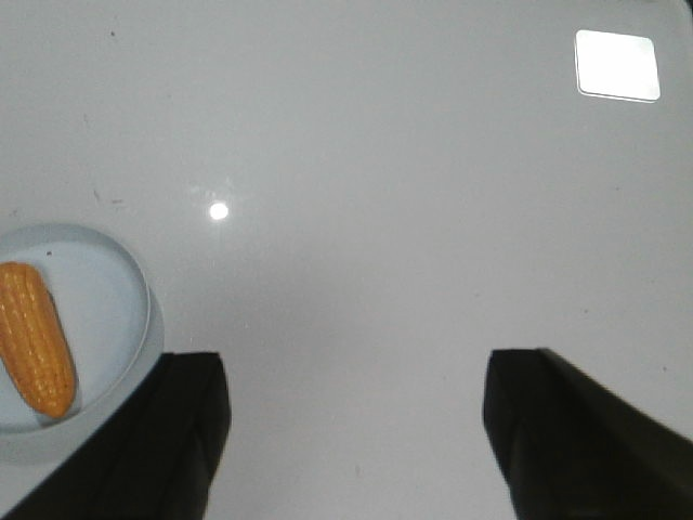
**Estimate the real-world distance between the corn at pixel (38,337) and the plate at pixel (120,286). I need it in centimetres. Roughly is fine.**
8

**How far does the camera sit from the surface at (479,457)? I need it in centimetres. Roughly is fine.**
43

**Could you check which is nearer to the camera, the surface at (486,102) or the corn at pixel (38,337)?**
corn at pixel (38,337)

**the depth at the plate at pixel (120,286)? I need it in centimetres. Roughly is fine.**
47

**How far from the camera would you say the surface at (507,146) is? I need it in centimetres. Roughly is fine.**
55

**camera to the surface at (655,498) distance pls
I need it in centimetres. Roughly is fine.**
7

